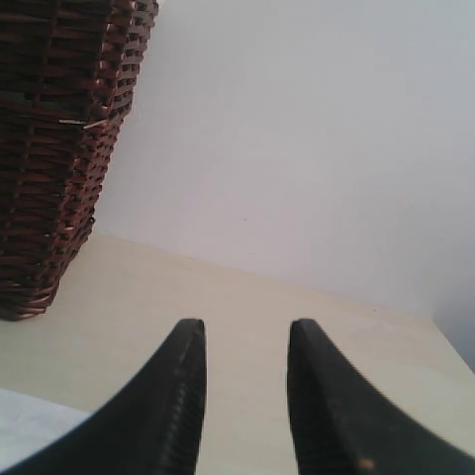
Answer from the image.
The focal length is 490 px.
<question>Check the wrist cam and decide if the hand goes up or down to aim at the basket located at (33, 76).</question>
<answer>Up, toward the basket.</answer>
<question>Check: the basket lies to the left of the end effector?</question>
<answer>Yes</answer>
